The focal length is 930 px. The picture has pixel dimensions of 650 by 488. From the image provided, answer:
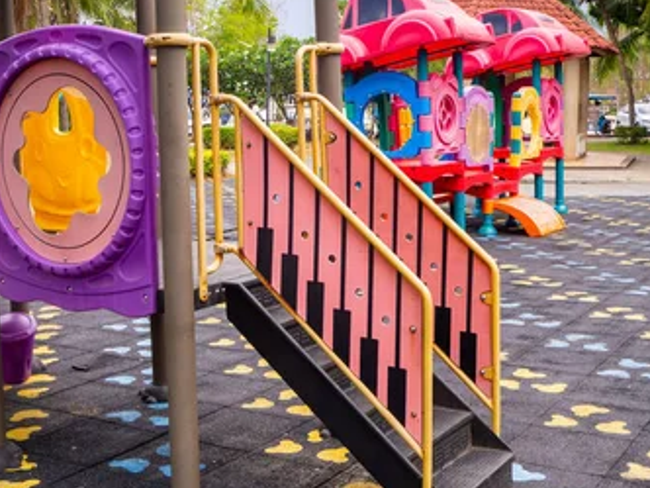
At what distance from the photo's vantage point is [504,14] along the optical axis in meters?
14.6

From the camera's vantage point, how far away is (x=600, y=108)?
201 ft

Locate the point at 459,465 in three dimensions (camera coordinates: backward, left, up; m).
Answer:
(-3.85, -0.54, -0.89)

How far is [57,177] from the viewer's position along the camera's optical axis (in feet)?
12.8

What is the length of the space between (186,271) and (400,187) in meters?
1.23

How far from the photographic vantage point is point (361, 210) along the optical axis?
4.60 metres

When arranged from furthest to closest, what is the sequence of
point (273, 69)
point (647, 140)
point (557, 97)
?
point (273, 69), point (647, 140), point (557, 97)

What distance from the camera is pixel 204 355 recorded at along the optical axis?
6.33 meters

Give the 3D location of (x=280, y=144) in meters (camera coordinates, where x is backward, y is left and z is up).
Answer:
(-3.73, 0.18, 0.40)

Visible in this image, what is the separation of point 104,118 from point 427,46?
23.2 ft

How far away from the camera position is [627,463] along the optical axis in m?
4.30

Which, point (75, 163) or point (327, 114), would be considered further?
point (327, 114)

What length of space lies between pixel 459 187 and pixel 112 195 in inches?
307

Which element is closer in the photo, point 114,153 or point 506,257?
point 114,153

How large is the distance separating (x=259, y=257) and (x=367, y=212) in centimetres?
89

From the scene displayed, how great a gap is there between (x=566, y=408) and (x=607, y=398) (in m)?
0.31

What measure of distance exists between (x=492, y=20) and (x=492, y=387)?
38.5 ft

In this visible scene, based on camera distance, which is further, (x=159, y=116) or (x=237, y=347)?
(x=237, y=347)

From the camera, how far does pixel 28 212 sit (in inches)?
160

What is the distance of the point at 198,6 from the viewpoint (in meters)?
35.0

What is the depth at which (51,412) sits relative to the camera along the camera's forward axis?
509cm

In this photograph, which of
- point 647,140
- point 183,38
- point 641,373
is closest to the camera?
point 183,38

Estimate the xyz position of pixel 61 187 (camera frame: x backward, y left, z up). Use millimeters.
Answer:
(-3904, 1116, 241)
